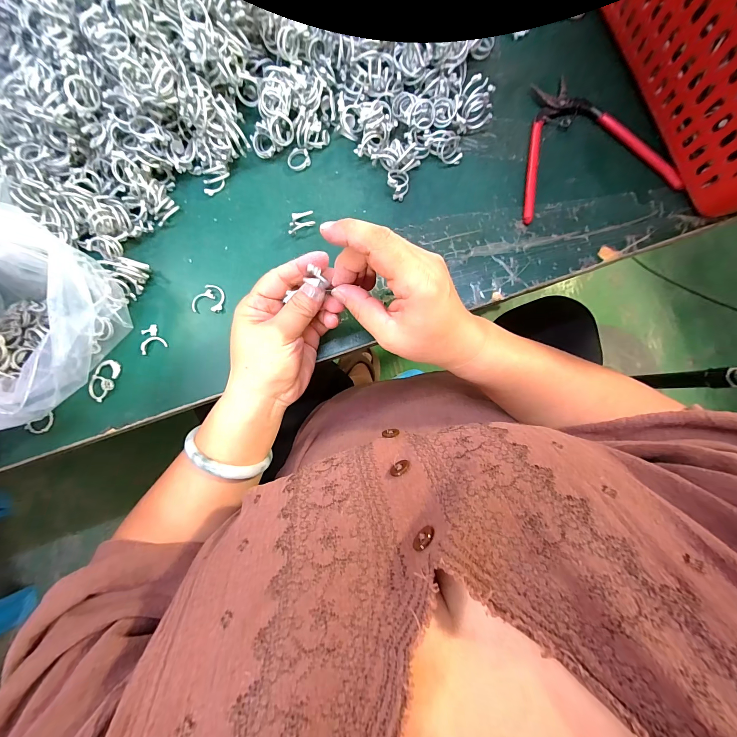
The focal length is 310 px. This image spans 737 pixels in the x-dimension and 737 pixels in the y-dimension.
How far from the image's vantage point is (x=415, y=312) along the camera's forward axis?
7.67 inches

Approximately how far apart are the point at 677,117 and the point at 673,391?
0.995 metres

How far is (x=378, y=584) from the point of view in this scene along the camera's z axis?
0.141 meters

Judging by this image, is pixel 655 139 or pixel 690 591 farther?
pixel 655 139

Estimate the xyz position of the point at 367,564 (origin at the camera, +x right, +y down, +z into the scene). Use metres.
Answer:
(0.000, 0.092, 0.147)

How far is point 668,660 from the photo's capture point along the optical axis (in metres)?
0.104

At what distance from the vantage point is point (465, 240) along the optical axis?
11.72 inches

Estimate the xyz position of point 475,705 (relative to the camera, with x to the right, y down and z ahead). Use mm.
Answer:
(40, 127, 117)

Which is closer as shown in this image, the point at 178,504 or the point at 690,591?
the point at 690,591

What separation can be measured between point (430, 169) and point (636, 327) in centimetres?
106.6

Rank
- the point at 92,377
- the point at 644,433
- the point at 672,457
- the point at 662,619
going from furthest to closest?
the point at 92,377, the point at 644,433, the point at 672,457, the point at 662,619

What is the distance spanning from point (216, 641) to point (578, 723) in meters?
0.141

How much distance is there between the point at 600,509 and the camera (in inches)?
5.64

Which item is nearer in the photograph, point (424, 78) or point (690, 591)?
point (690, 591)

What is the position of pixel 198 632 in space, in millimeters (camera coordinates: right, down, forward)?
(-77, 120, 142)

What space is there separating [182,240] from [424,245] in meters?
0.237

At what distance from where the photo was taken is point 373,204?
1.001ft

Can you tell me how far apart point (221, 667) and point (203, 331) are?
254 millimetres

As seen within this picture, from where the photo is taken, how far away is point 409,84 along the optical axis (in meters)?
0.304

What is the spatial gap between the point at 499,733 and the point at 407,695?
0.116ft

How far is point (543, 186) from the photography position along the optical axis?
300 mm

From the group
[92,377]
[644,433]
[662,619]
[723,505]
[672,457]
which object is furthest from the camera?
[92,377]

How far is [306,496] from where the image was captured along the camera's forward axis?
18.0 centimetres
